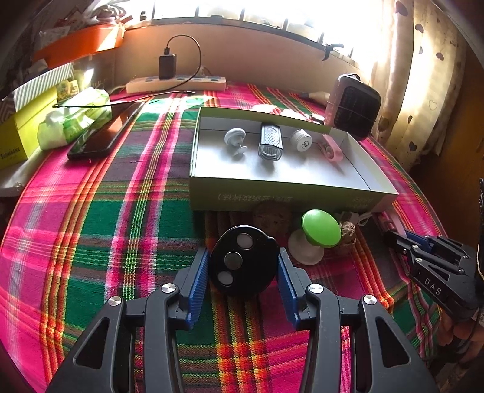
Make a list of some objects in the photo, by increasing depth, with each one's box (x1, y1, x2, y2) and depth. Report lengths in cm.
1. brown round object: [334, 222, 356, 256], 12.9 cm
2. brown round object: [253, 201, 292, 237], 13.3 cm
3. black smartphone: [67, 102, 145, 160], 17.9 cm
4. white round knob: [224, 128, 246, 146], 20.3 cm
5. white round knob: [290, 129, 312, 152], 22.5 cm
6. pink plastic object: [318, 135, 343, 162], 23.6 cm
7. white power strip: [126, 76, 226, 94], 33.8 cm

